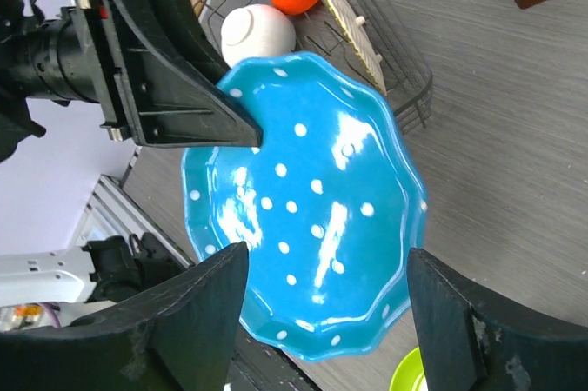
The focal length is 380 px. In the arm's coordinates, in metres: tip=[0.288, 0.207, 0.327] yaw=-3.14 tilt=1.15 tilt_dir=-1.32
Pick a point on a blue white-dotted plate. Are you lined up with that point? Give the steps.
Blue white-dotted plate: at (316, 195)
Spot straight below the gripper: (391, 262)
Gap right in the image ≈ -0.047 m
Gap up in the image ≈ 0.043 m
Image right, in the arm's axes = (cos(yaw), sin(yaw)) = (cos(-3.14), sin(-3.14)) = (-1.000, -0.002)
Image up, in the arm's axes = (-sin(yaw), cos(yaw)) = (0.002, -1.000)
Move = gap right × image right + gap up × image up = -0.047 × (-1.000, -0.002) + 0.043 × (0.002, -1.000) = (0.047, -0.043) m
Target = tip + move = (0.288, 0.207) + (0.047, -0.043) = (0.335, 0.164) m
Length of the move = √(0.047² + (-0.043)²) = 0.064 m
Lined up (within 0.02 m)? 0.064 ≥ 0.02, so no
